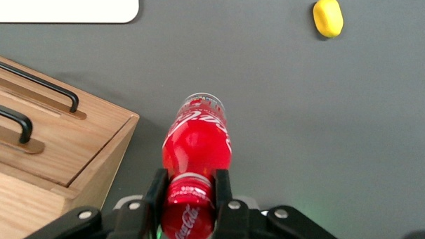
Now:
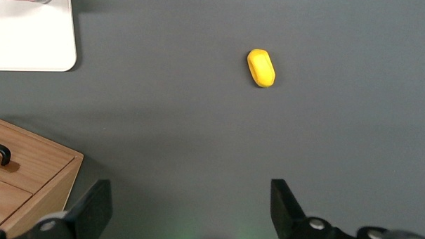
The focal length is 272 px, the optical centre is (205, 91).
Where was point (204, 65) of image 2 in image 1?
[268, 16]
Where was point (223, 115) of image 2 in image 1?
[286, 69]
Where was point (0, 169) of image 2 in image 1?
[70, 115]
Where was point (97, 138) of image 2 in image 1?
[154, 97]
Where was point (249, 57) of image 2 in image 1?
[316, 6]
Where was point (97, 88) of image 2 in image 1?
[158, 42]
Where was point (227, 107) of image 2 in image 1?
[290, 61]
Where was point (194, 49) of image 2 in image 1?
[260, 0]
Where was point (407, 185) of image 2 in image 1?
out of view
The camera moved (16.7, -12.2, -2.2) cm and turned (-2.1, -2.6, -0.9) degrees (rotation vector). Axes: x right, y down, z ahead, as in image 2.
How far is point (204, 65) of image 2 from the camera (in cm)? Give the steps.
In image 1: (268, 16)
Lens distortion: small
Without the rotation = (268, 16) rotated by (2.1, 2.6, 0.9) degrees = (283, 5)
Parallax in x = 283 - 204 = 79 px
Pixels from centre = 283 - 205 = 78 px
Depth = (focal length * move right - pixels from centre * move ahead) / parallax = (272 * 16.7 - 78 * (-2.2)) / 79 = (4542.4 - (-171.6)) / 79 = 4714 / 79 = 59.7 cm
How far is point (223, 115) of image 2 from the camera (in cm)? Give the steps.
In image 1: (286, 69)
Lens distortion: small
Without the rotation = (286, 69) rotated by (2.1, 2.6, 0.9) degrees = (300, 60)
Parallax in x = 300 - 223 = 77 px
Pixels from centre = 300 - 205 = 95 px
Depth = (focal length * move right - pixels from centre * move ahead) / parallax = (272 * 16.7 - 95 * (-2.2)) / 77 = (4542.4 - (-209)) / 77 = 4751.4 / 77 = 61.7 cm
